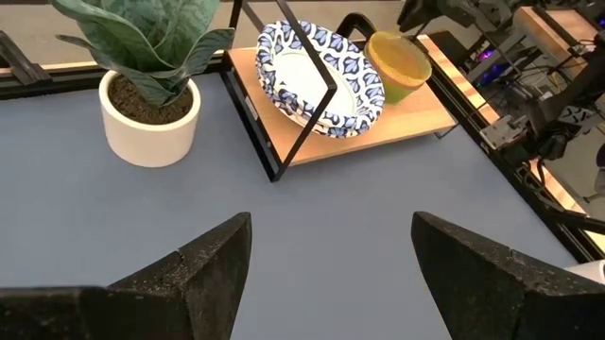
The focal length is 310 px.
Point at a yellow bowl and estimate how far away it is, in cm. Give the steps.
Position in the image: (398, 59)
Endpoints: (386, 32), (412, 91)
Size in pixels = √((412 - 386)² + (91 - 32)²) = 64 px
Real size ≈ 10.8 cm
Distance = focal length · real size / size in pixels = 310 · 10.8 / 64 = 52.3 cm
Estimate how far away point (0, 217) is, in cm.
27.2
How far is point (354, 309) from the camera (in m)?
0.372
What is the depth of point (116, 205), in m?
0.319
